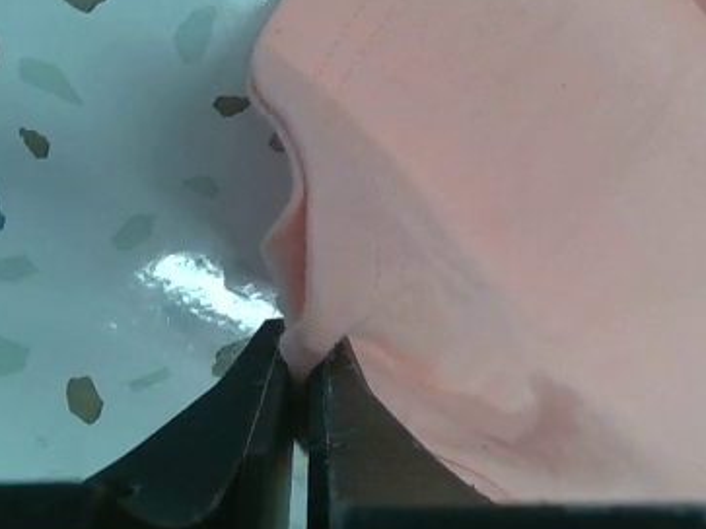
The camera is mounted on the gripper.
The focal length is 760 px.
Tell me which of the spot at pixel column 222, row 337 and the spot at pixel column 699, row 189 sits nearer to the lens. Answer in a sentence.
Comparing the spot at pixel column 222, row 337 and the spot at pixel column 699, row 189, the smaller distance from the camera belongs to the spot at pixel column 222, row 337.
I'd like the distance from the camera to the spot at pixel column 596, row 209. Answer in a sentence.
The range from the camera to the spot at pixel column 596, row 209 is 223mm.
Give the depth of the spot at pixel column 520, row 107 relative to the camera. Answer in a sentence.
The z-distance from the camera to the spot at pixel column 520, row 107 is 202mm.
What depth does the camera see the spot at pixel column 92, row 150 at? Answer in a sentence.
Seen from the camera, the spot at pixel column 92, row 150 lies at a depth of 172mm.
